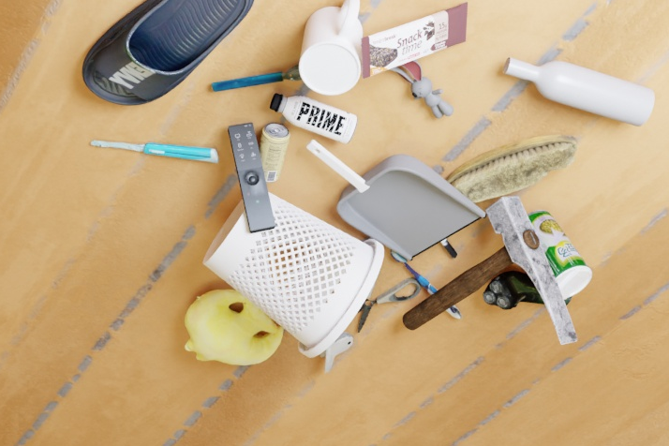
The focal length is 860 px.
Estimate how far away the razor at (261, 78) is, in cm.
112.4
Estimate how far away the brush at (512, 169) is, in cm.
119.8
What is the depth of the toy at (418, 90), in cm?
112.4
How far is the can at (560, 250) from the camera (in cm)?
123.7
